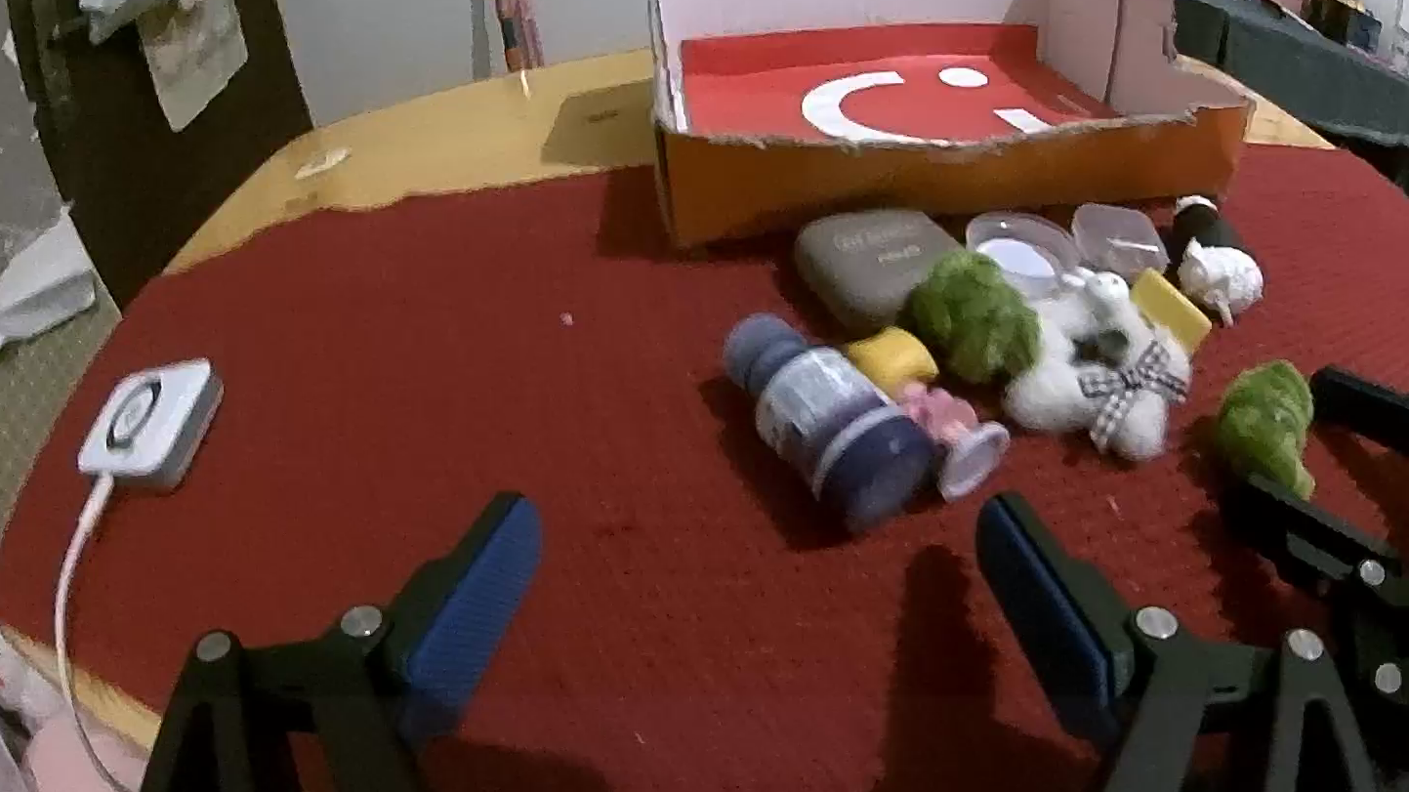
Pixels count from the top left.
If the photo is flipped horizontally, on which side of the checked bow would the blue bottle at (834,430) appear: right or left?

right

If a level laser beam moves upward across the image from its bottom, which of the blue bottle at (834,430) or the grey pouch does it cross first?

the blue bottle

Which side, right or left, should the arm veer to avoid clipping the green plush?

left

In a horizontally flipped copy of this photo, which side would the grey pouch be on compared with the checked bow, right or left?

right

